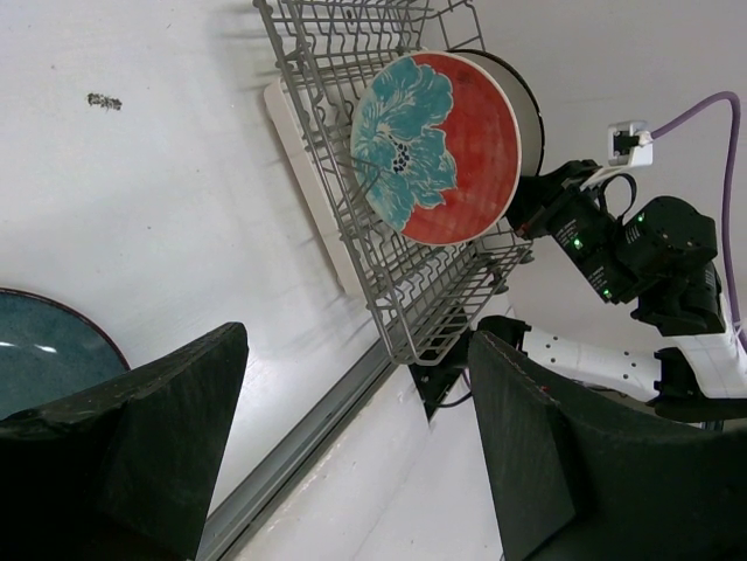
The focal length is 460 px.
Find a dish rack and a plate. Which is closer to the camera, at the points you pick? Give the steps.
Dish rack: pixel (424, 292), depth: about 69.5 cm
Plate: pixel (434, 134), depth: about 52.5 cm
Compare the depths: 52.5 < 69.5
Answer: plate
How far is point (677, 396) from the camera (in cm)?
61.3
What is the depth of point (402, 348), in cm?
54.3
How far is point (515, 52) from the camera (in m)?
0.79
